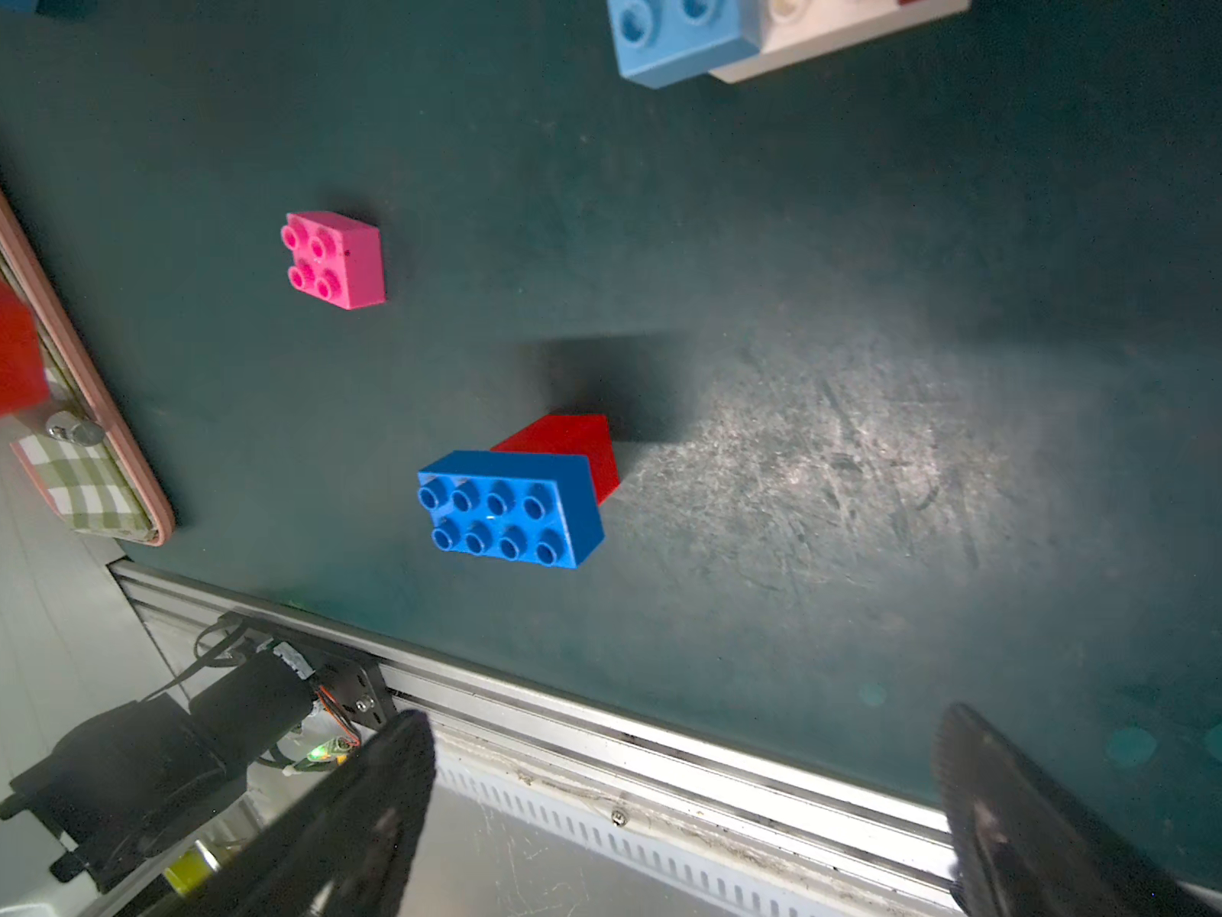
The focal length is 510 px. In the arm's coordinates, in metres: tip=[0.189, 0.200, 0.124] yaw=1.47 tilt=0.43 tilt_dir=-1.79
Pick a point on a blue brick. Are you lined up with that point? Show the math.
Blue brick: at (510, 504)
Spot straight below the gripper: (802, 475)
Error right in the picture ≈ -0.085 m
Error up in the picture ≈ -0.002 m
Picture right, in the arm's axes = (cos(yaw), sin(yaw)) = (cos(1.47), sin(1.47)) = (0.101, 0.995)
Picture up, in the arm's axes = (-sin(yaw), cos(yaw)) = (-0.995, 0.101)
Move = error right × picture right + error up × picture up = -0.085 × (0.101, 0.995) + (-0.002) × (-0.995, 0.101) = (-0.007, -0.085) m
New position = tip + move = (0.189, 0.200) + (-0.007, -0.085) = (0.182, 0.115) m
Length of the move = √((-0.007)² + (-0.085)²) = 0.085 m
Lined up (within 0.02 m)? 0.085 ≥ 0.02, so no
